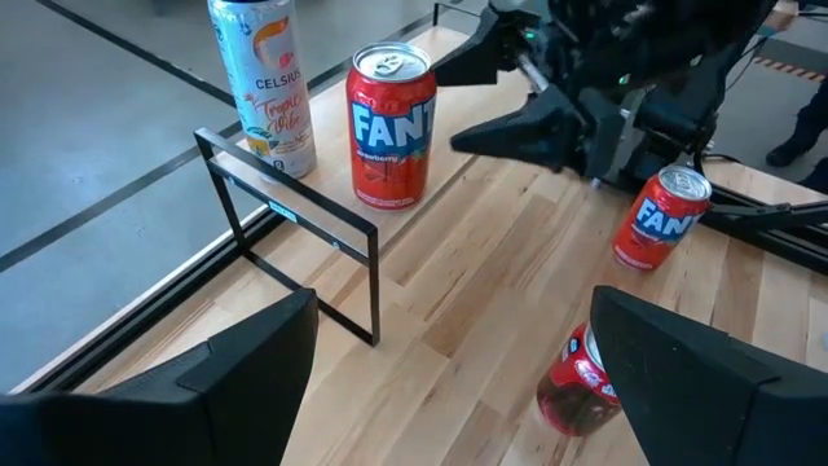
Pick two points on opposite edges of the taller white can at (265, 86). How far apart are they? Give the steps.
Actual size ≈ 5.4 cm
Endpoints: (233, 92), (305, 81)
Size in pixels = √((305 - 233)² + (92 - 81)²) = 73 px
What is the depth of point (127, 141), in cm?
199.6
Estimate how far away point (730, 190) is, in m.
0.613
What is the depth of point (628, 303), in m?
0.092
